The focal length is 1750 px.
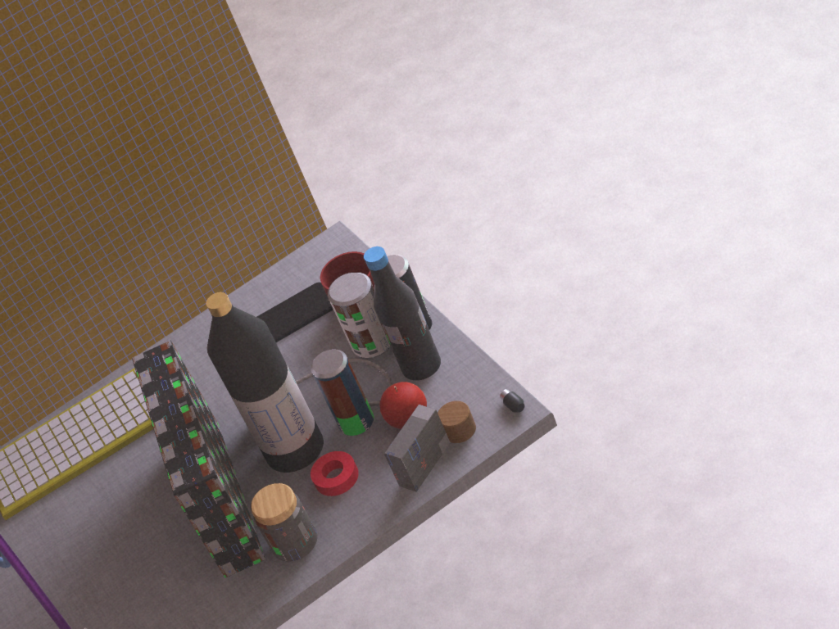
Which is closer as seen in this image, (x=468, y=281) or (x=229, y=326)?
(x=229, y=326)

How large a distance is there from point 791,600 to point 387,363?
0.84 m

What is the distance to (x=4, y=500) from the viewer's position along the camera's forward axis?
101.06 inches

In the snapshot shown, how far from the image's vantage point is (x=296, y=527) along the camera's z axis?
231.1 centimetres

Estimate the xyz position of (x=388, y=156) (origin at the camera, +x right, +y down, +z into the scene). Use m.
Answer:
(-0.070, -0.362, 3.983)

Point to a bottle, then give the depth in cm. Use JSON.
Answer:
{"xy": [262, 386], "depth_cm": 234.6}

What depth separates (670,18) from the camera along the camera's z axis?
4038 mm

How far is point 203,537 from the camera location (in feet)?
7.56

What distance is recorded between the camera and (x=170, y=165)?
274.7 cm

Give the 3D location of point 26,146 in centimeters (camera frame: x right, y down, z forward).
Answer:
(-58.3, -25.0, 259.1)

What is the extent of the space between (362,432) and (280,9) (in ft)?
7.48

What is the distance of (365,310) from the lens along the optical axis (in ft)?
8.24

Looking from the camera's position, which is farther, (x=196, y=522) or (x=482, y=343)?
(x=482, y=343)

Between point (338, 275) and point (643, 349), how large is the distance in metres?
0.90

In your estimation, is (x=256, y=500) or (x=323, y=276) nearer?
(x=256, y=500)

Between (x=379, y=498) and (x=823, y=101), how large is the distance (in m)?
1.74

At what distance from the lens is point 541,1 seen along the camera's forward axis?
4.23 meters

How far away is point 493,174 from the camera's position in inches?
150.95
